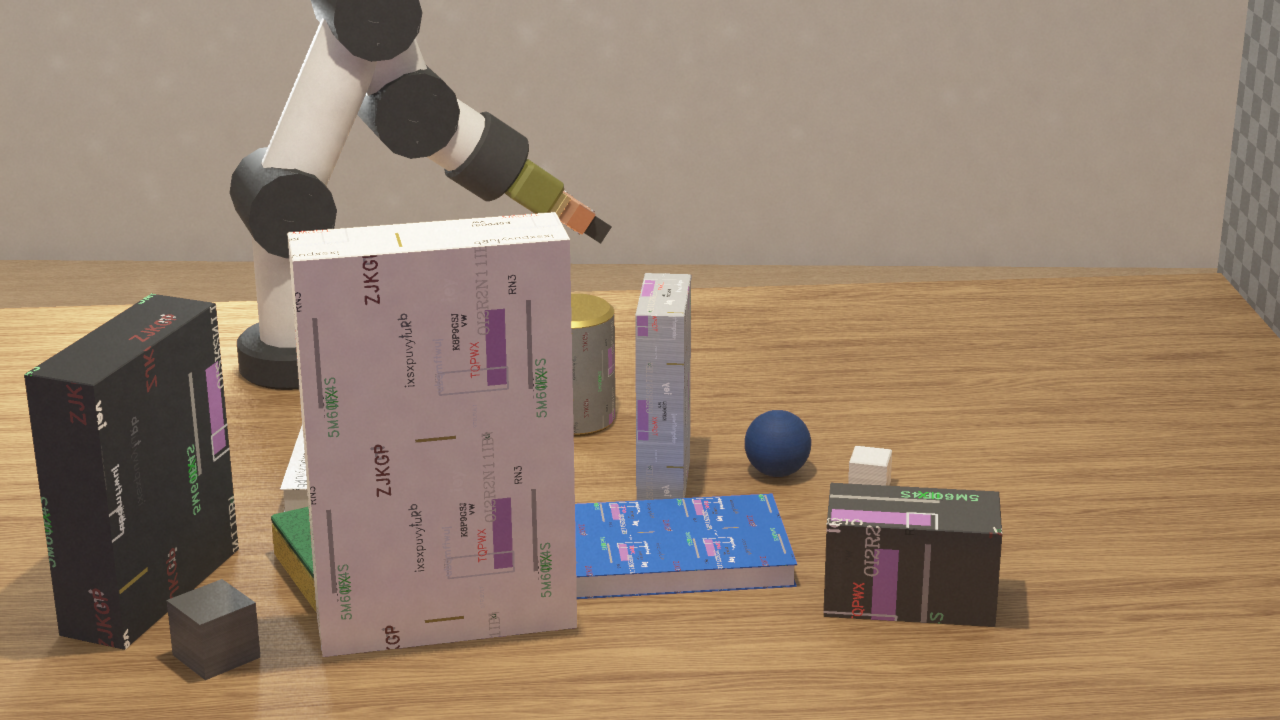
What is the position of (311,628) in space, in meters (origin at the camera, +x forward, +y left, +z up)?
(1.535, 0.243, -0.199)

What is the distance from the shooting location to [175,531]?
5.086 ft

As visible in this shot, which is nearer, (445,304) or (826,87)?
(445,304)

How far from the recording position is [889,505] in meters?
1.54

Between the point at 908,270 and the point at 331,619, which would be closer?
the point at 331,619

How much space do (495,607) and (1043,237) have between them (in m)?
3.45

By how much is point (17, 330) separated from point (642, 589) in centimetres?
81.2

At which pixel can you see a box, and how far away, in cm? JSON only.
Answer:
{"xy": [663, 386], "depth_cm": 166.0}

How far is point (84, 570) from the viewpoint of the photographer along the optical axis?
1492 mm

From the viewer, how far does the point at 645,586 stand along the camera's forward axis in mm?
1576

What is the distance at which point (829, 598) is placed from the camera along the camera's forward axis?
1539 millimetres

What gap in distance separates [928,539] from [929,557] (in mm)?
15

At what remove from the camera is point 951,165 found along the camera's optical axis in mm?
4708

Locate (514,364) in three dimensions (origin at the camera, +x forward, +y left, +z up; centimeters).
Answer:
(143.8, 8.7, -0.3)

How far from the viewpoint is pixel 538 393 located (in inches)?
57.11

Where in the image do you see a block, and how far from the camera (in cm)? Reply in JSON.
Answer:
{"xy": [213, 629], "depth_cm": 146.1}

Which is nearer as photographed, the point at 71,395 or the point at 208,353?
the point at 71,395

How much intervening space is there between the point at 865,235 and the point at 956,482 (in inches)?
120.85

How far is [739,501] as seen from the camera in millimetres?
1674
